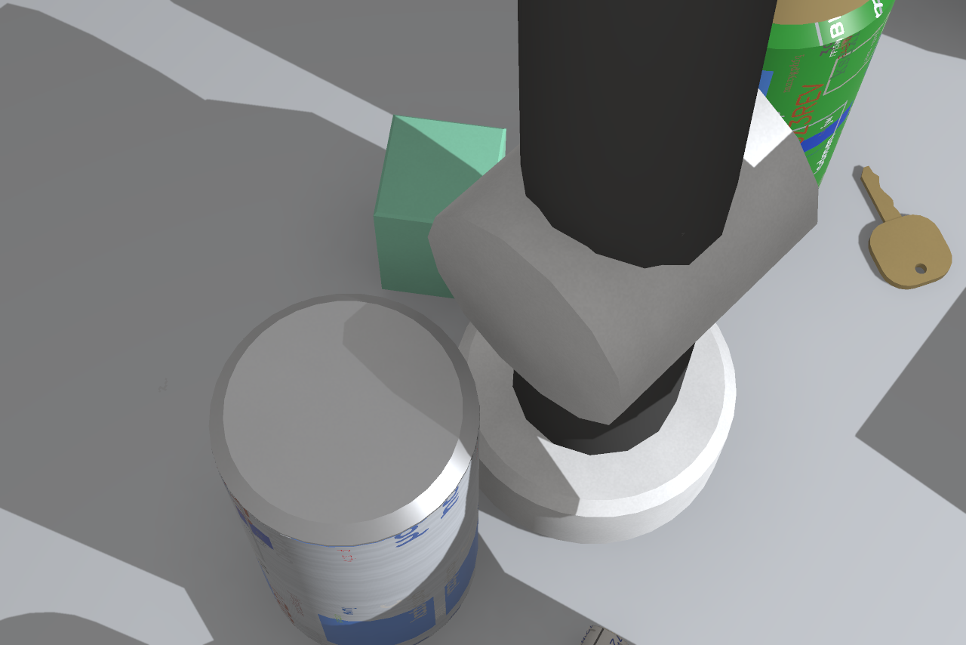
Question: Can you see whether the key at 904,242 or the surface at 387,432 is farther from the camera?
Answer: the key at 904,242

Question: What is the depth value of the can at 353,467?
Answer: 36.9 cm

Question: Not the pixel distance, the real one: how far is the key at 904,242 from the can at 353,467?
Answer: 24.6 cm

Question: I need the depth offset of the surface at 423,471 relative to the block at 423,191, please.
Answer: -11.1 cm

